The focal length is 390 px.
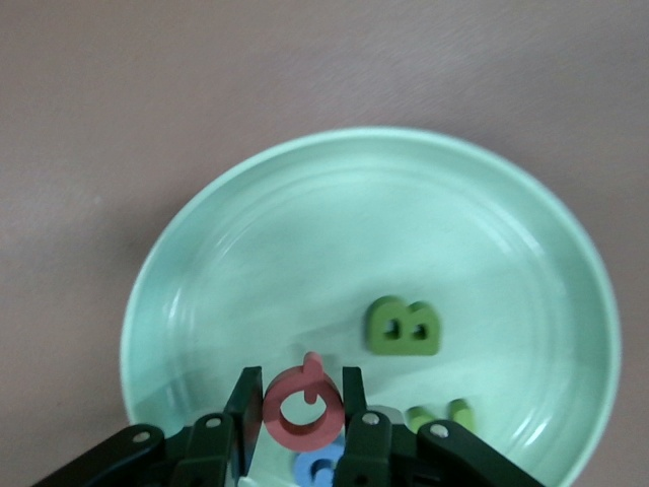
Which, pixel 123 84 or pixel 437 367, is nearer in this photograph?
pixel 123 84

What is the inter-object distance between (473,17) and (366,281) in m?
0.113

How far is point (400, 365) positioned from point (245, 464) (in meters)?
0.081

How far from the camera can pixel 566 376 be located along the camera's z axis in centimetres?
16.8

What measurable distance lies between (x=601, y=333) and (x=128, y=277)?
0.655 ft

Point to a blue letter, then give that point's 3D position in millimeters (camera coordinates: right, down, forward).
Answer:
(317,468), at (-4, 107, 186)

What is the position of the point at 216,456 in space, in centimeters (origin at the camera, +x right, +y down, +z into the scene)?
(-2.7, 5.1, 9.4)

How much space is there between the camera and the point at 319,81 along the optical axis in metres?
0.156

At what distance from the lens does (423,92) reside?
0.157 m

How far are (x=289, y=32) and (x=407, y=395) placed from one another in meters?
0.164

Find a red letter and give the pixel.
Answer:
(302, 406)

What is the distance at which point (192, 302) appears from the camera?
167 millimetres

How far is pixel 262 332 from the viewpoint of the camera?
0.574 feet

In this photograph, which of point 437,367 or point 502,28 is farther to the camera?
point 437,367

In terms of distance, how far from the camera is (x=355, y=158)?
0.147m

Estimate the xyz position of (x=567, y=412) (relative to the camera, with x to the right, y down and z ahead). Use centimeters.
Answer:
(10.4, 7.2, 16.8)

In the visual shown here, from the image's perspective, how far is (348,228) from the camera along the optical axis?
16.5 centimetres

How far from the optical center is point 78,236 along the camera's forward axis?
0.556ft
